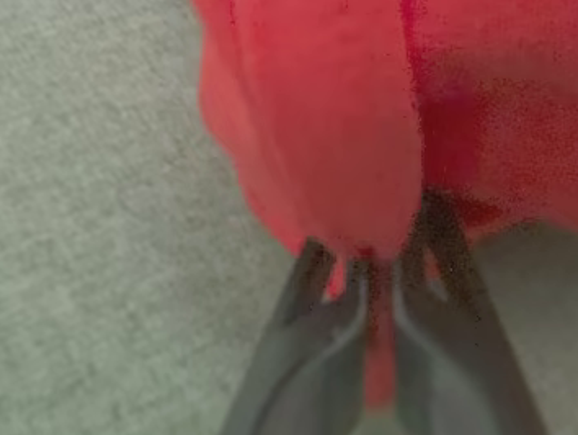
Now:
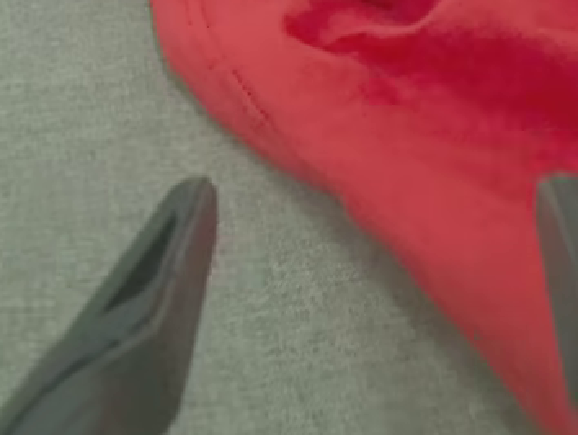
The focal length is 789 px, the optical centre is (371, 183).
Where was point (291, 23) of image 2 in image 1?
moved
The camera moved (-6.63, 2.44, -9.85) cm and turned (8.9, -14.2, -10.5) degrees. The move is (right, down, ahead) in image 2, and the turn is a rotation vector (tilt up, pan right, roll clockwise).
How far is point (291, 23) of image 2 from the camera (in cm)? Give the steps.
In image 1: it moved, so can't triangulate
Depth ≈ 23.2 cm
